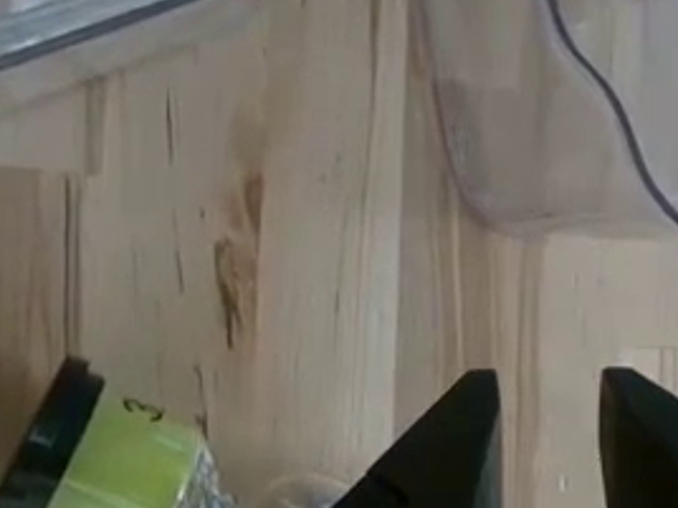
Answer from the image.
Operator: I need to know which is nearer the camera, pixel (44, 329) or pixel (659, 395).
a. pixel (659, 395)
b. pixel (44, 329)
Robot: a
Operator: Tell which is farther away: pixel (84, 195) or pixel (454, 102).
a. pixel (84, 195)
b. pixel (454, 102)
Robot: b
Operator: How far from pixel (84, 387) is pixel (454, 102)?
a. 0.145m
b. 0.538m
c. 0.279m
Robot: a
Operator: is pixel (84, 387) more distant from the lens than pixel (11, 18)
a. No
b. Yes
Robot: a
Operator: Guess how far pixel (234, 375) is from the lens.
a. 0.111m
b. 0.364m
c. 0.245m
d. 0.165m
Robot: c
